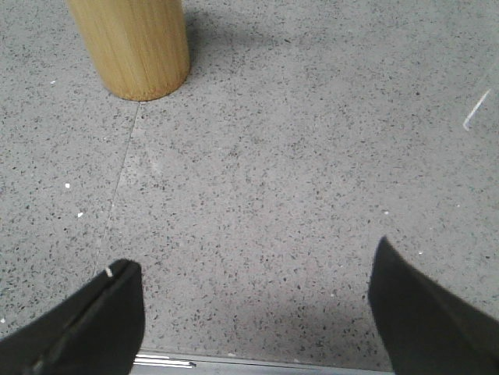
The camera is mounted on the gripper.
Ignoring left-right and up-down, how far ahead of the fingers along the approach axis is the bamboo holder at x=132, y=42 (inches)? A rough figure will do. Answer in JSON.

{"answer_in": 8}

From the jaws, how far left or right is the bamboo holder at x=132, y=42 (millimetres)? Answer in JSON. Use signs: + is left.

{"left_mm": 86}

